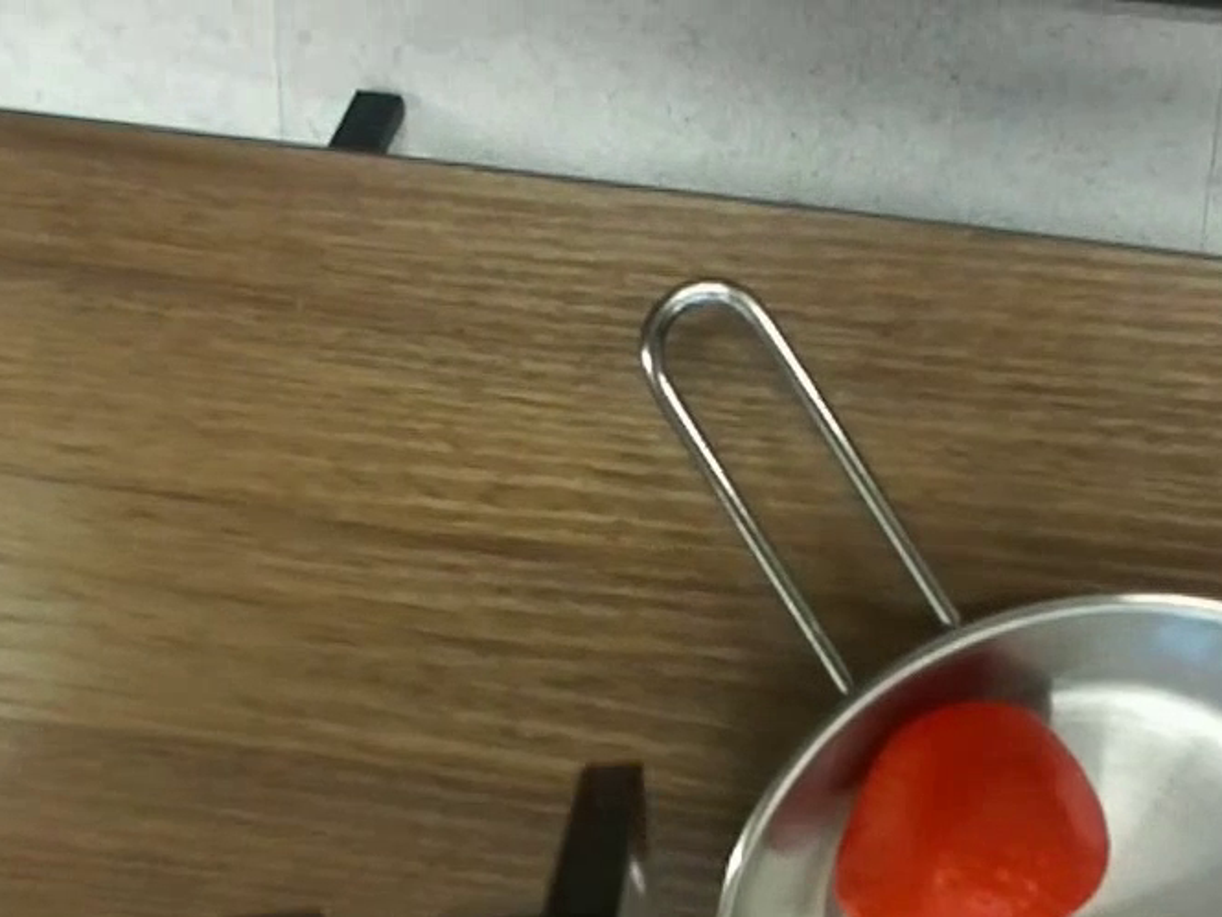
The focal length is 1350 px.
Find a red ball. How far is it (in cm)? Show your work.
Location: (976, 844)
Opposite edges: (859, 794), (1103, 876)
Span in the image = √((1103 - 859)² + (876 - 794)²) = 257 px
True span ≈ 4.2 cm
Depth = focal length × true span / span in the image = 1350 × 4.2 / 257 = 22.1 cm
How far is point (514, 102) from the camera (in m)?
0.87
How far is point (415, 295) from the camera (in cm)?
22.7
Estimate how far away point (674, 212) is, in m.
0.22
